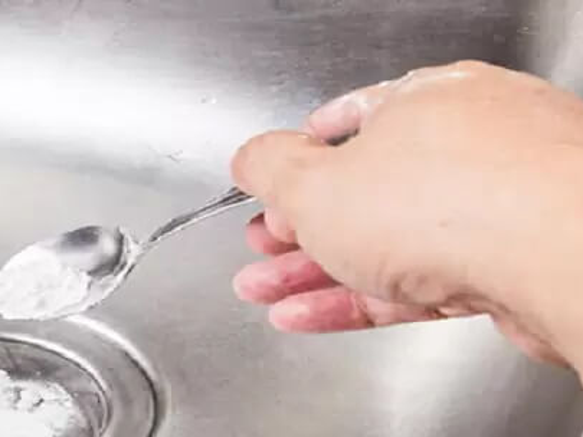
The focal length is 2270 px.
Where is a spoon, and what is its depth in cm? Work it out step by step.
Position in the image: (118, 249)
Endpoints: (38, 318), (245, 194)
Apparent size = √((245 − 38)² + (318 − 194)²) = 241 px
Physical size ≈ 7.8 cm
Depth = focal length × physical size ÷ apparent size = 2270 × 7.8 ÷ 241 = 73.5 cm
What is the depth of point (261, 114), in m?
0.804
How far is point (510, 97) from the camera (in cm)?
55.2
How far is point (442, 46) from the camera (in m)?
0.780
